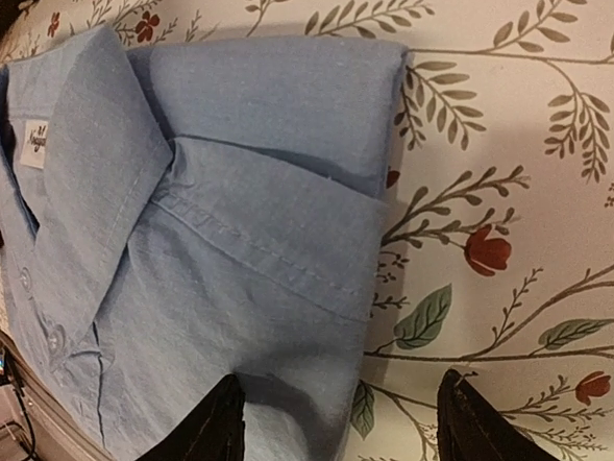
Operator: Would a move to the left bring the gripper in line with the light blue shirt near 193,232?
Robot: Yes.
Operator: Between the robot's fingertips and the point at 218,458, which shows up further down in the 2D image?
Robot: The point at 218,458.
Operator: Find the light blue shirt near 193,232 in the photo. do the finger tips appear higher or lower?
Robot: Lower.
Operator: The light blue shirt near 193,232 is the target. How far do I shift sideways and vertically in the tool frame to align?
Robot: 0.041 m to the left / 0.041 m up.
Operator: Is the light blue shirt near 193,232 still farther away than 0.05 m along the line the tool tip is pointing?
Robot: No.
